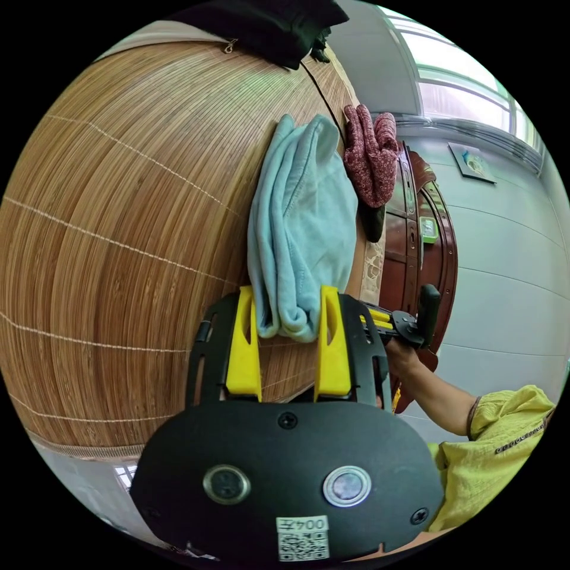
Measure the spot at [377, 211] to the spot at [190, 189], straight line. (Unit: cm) about 72 centimeters
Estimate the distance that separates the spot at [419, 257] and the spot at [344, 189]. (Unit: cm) about 95 centimeters
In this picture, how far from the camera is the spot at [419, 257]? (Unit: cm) about 87 centimeters
